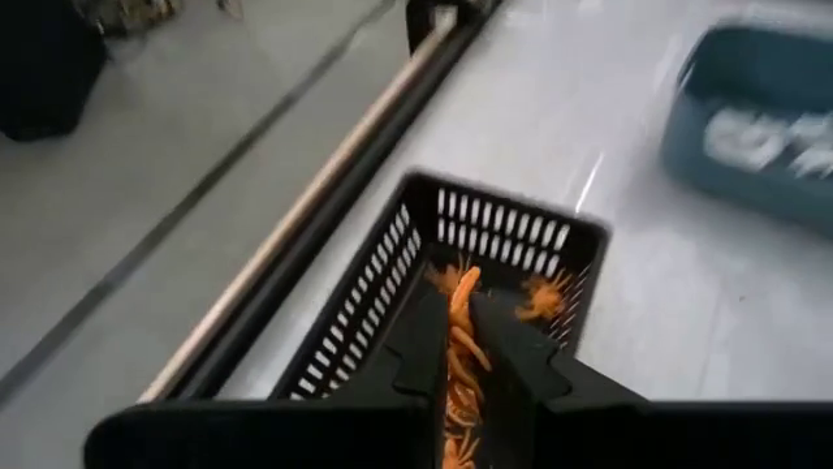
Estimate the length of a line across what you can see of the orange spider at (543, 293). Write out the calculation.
Real size ≈ 2.2 cm
Endpoints: (543, 278), (543, 317)
Size in the image = 317 - 278 = 39 px
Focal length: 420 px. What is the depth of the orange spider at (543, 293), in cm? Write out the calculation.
Depth = focal length * real size / size in the image = 420 * 2.2 / 39 = 23.7 cm
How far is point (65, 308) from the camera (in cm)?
124.7
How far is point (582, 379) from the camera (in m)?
0.064
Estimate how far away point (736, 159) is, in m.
0.233
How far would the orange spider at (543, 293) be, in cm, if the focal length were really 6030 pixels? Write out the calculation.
Depth = focal length * real size / size in the image = 6030 * 2.2 / 39 = 340.2 cm
